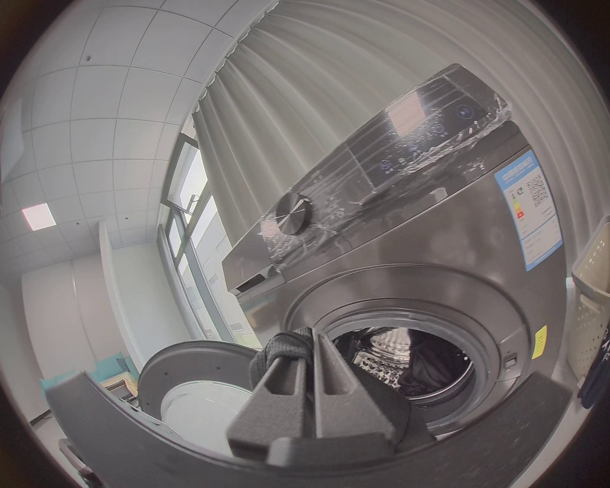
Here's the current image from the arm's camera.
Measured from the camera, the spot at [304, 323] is 0.282 m away.
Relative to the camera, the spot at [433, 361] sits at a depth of 0.292 m.
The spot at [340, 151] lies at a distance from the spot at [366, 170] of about 0.046 m.
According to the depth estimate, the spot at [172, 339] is 2.480 m from the camera.
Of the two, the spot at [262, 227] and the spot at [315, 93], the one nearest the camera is the spot at [262, 227].
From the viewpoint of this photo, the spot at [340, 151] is 0.186 m away.
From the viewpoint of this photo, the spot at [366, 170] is 0.167 m away.
